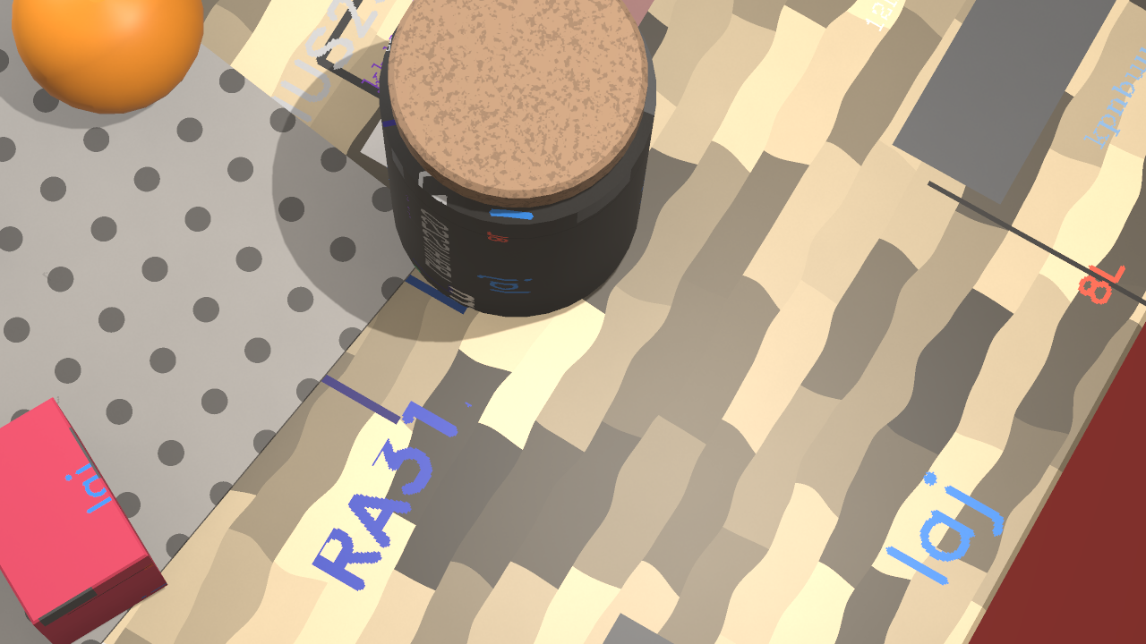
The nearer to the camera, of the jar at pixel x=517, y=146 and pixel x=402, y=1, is the jar at pixel x=517, y=146.
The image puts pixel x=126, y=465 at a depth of 1.099 m.
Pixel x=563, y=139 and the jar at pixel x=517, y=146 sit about 0.015 m from each other.
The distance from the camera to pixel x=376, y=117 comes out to 1.134 m.
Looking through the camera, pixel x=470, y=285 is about 1.077 m away.
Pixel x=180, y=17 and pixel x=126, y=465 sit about 0.158 m from each other.
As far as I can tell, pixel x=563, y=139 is 0.976 m from the camera.
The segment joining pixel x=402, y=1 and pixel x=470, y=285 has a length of 0.128 m.
